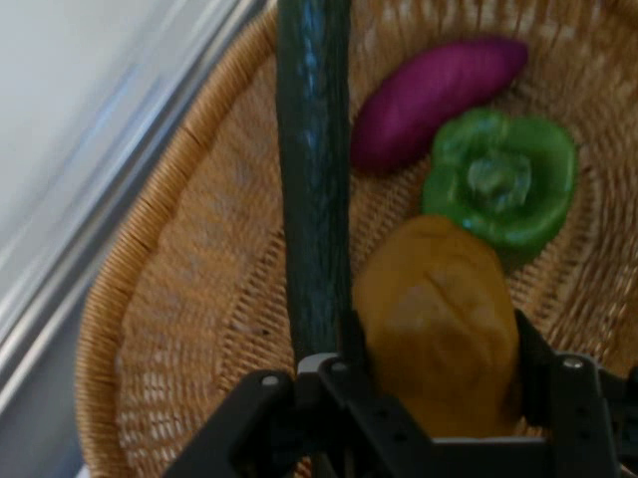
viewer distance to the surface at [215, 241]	37.1 cm
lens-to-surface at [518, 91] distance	34.9 cm
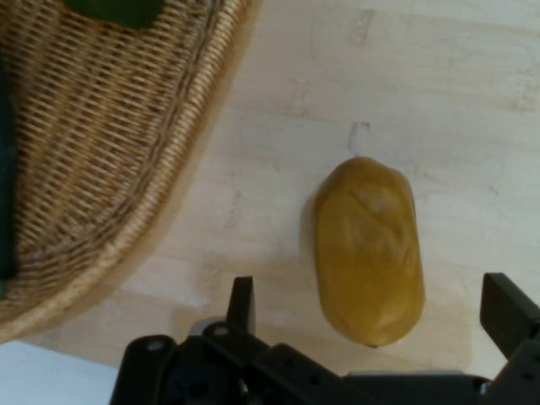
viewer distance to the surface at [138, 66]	31.8 cm
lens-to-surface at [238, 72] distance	31.6 cm
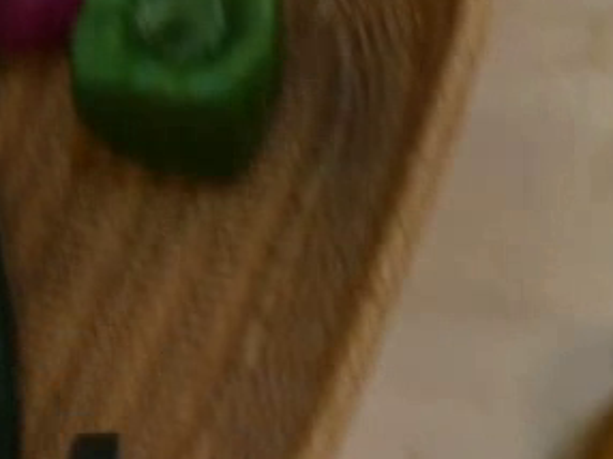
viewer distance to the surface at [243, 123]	42.0 cm
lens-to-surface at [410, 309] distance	44.9 cm
